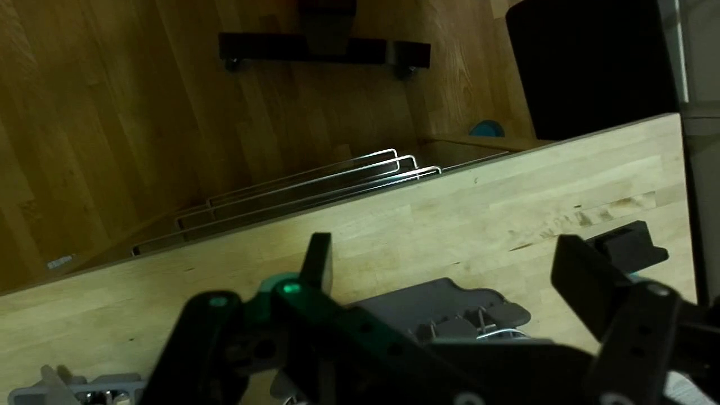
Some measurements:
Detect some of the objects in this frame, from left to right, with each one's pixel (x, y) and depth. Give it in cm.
black chair: [325, 26], 81.2 cm
blue round object: [490, 128], 139.2 cm
black chair: [585, 66], 116.2 cm

